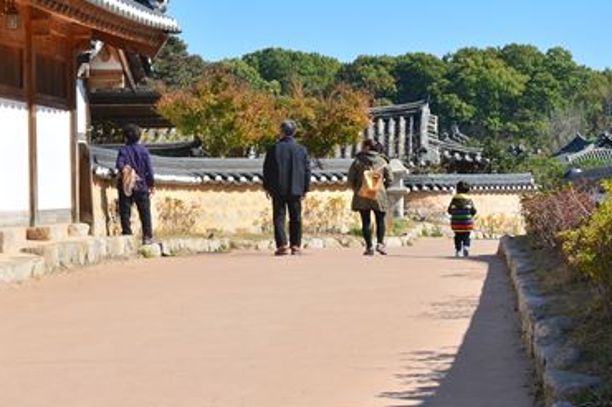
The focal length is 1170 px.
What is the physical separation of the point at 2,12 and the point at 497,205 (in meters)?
27.2

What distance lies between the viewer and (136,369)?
8302mm

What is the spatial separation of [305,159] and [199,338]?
326 inches

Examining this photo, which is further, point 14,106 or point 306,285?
point 14,106

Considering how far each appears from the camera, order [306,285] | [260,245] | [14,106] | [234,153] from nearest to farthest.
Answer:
[306,285] → [14,106] → [260,245] → [234,153]

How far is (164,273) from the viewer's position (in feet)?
49.6

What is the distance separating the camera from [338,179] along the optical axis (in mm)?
28162

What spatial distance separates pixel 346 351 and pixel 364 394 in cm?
157

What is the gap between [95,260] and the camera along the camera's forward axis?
16.3 metres

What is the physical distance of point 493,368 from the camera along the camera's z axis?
334 inches

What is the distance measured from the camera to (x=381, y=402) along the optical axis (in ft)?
23.9

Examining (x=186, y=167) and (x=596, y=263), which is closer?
(x=596, y=263)

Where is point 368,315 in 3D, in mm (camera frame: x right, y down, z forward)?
(593, 1065, 11141)

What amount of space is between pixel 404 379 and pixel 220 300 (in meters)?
4.41

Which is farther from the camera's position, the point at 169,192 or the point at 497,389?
the point at 169,192

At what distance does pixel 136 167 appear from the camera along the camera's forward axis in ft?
58.3

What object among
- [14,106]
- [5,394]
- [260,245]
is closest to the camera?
[5,394]

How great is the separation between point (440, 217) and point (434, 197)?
0.85 meters

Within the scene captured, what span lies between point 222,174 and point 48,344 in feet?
52.5

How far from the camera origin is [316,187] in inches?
1101

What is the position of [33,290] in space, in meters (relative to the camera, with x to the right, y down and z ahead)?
(-2.93, 0.93, 12.74)

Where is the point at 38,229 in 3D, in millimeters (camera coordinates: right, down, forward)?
(-3673, 349, 16256)

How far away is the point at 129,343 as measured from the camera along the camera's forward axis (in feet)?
30.9
